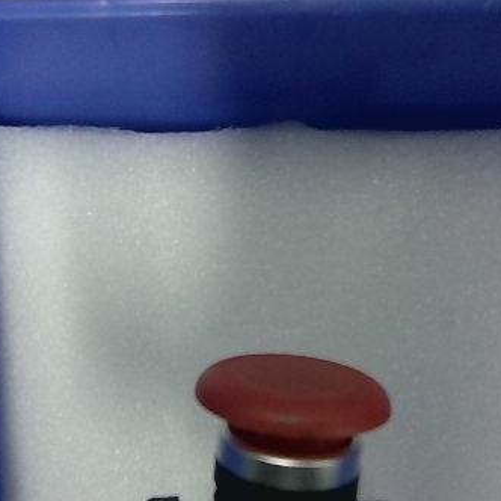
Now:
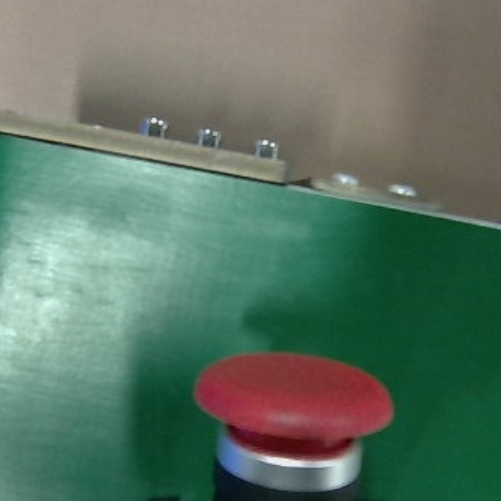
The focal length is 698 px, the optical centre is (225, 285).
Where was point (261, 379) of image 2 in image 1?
moved
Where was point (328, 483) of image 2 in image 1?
moved
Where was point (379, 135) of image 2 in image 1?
out of view
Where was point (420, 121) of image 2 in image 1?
out of view
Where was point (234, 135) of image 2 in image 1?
out of view
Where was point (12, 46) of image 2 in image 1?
out of view
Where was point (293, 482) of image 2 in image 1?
moved
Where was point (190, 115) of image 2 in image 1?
out of view
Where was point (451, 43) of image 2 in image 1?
out of view
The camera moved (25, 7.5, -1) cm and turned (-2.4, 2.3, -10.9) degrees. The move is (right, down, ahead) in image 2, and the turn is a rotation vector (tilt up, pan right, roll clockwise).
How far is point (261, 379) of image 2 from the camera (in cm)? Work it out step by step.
Match in image 1: it moved, so can't triangulate
Estimated depth ≈ 15.3 cm
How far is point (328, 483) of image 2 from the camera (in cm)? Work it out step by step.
Match in image 1: it moved, so can't triangulate
Estimated depth ≈ 14.1 cm
